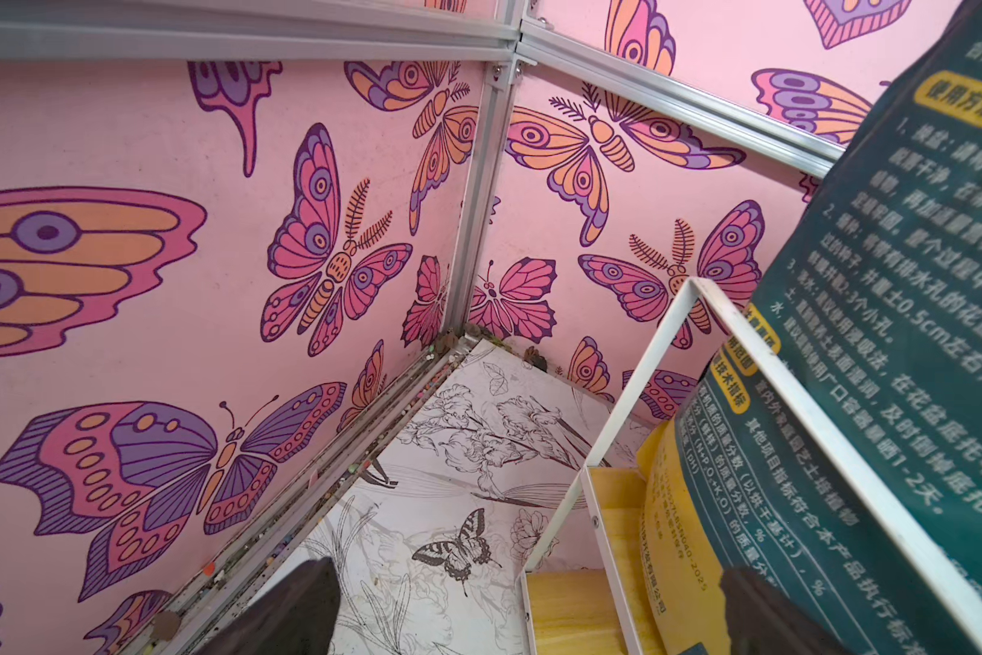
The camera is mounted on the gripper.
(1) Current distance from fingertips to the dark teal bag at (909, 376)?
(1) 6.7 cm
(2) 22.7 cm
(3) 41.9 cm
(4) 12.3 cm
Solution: (4)
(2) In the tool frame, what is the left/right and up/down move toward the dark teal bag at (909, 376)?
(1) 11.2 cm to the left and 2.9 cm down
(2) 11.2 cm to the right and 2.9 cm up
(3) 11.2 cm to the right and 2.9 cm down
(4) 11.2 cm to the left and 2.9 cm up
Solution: (2)
